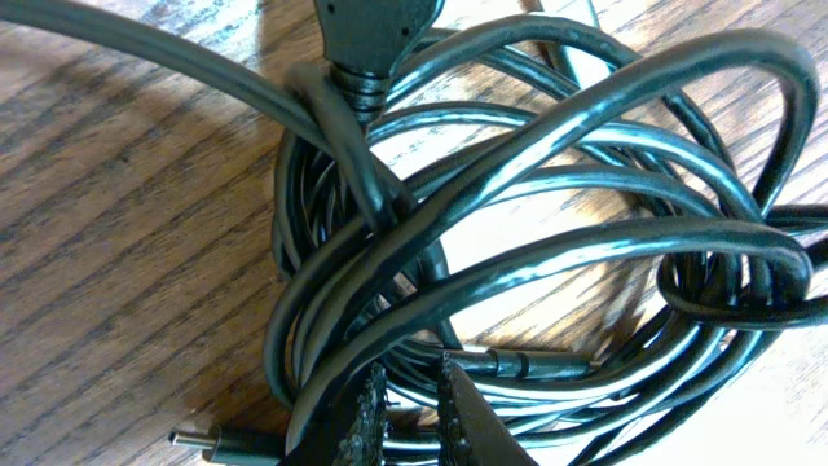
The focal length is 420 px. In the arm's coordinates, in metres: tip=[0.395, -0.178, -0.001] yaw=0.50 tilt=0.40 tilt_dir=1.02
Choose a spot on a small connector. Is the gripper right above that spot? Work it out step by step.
Small connector: at (228, 445)
Going straight down, the gripper lands at: (411, 382)
Error right in the image ≈ -0.040 m
Error up in the image ≈ -0.009 m
Image right, in the arm's axes = (cos(yaw), sin(yaw)) = (cos(0.50), sin(0.50)) = (0.878, 0.479)
Image up, in the arm's axes = (-sin(yaw), cos(yaw)) = (-0.479, 0.878)
Move = error right · image right + error up · image up = -0.040 · (0.878, 0.479) + (-0.009) · (-0.479, 0.878) = (-0.031, -0.027) m
Goal = tip + move = (0.395, -0.178) + (-0.031, -0.027) = (0.364, -0.205) m
Length of the move = √((-0.031)² + (-0.027)²) = 0.041 m
Lined up (within 0.02 m)? 0.041 ≥ 0.02, so no
